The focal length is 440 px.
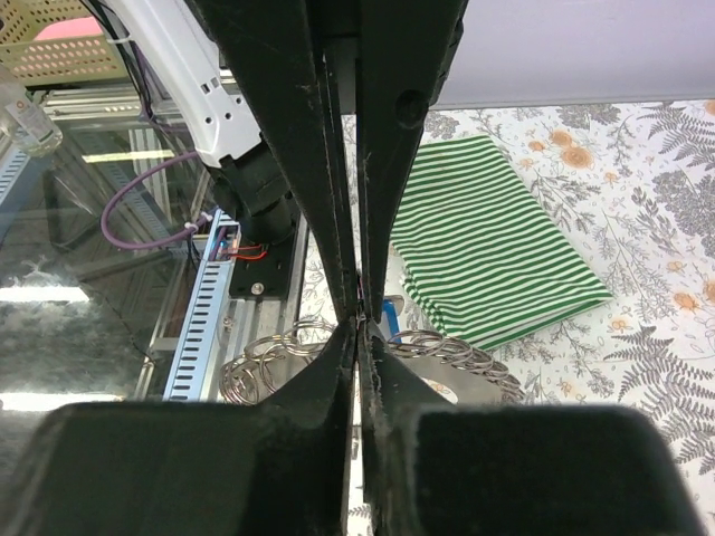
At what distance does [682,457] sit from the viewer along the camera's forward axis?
0.39 metres

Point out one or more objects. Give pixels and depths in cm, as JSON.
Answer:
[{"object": "soft green striped cloth", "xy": [492, 239], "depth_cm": 51.7}]

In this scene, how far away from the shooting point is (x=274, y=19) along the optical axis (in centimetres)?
8.4

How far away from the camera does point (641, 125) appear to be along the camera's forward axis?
2.024ft

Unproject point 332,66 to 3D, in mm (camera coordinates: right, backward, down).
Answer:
(-7, -100, -48)

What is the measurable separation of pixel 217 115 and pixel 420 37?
0.35m

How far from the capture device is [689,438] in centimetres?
39.3

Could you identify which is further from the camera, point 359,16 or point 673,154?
point 673,154

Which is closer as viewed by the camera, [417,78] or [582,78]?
[417,78]

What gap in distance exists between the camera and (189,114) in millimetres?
392

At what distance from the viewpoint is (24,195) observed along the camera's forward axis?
0.64 meters

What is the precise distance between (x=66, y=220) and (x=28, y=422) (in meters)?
0.29

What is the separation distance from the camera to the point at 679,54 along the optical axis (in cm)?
65.2

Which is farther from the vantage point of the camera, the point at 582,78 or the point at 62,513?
the point at 582,78

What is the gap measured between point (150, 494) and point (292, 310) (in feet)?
1.56

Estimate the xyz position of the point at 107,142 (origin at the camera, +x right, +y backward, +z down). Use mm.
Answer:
(-408, -697, -211)

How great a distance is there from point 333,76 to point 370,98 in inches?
0.42

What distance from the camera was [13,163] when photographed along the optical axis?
682 mm
